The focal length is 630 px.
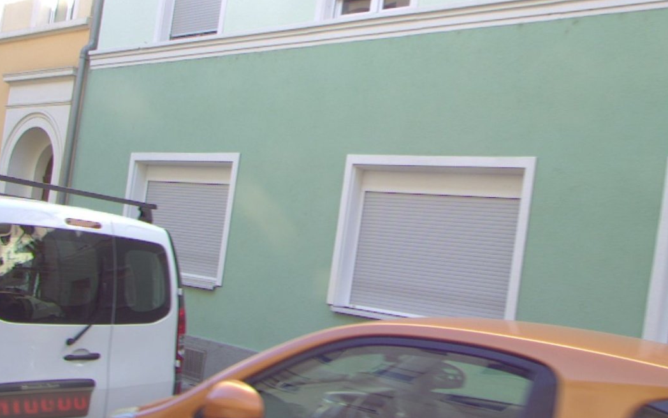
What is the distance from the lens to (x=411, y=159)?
21.6ft

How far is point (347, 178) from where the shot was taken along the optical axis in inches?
278

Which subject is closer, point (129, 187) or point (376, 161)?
point (376, 161)

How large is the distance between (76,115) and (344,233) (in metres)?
5.57

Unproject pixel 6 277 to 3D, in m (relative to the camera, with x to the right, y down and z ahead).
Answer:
(-1.78, 0.38, 3.65)

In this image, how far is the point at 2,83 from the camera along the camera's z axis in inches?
475

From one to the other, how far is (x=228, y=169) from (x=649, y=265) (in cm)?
540

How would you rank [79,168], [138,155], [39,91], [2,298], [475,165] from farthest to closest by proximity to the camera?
[39,91] > [79,168] > [138,155] > [475,165] > [2,298]

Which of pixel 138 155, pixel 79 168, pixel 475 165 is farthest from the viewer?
pixel 79 168

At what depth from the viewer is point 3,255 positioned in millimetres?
3621

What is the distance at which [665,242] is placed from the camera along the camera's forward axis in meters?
4.93

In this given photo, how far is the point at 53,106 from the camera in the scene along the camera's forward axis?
10885 mm

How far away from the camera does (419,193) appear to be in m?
6.67

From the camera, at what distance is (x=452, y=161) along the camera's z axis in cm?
628

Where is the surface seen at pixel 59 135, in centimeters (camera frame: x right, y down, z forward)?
(-425, -105, 1064)

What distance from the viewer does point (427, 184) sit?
6.63 metres

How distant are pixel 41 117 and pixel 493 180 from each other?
26.6 feet

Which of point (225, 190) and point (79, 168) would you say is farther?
point (79, 168)

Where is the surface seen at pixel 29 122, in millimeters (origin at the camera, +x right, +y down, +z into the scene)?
(-4985, -1307, 11329)

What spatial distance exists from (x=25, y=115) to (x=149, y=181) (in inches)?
130

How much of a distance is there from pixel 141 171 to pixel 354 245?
396 cm

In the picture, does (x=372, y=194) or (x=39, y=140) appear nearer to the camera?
(x=372, y=194)

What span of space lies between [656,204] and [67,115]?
352 inches
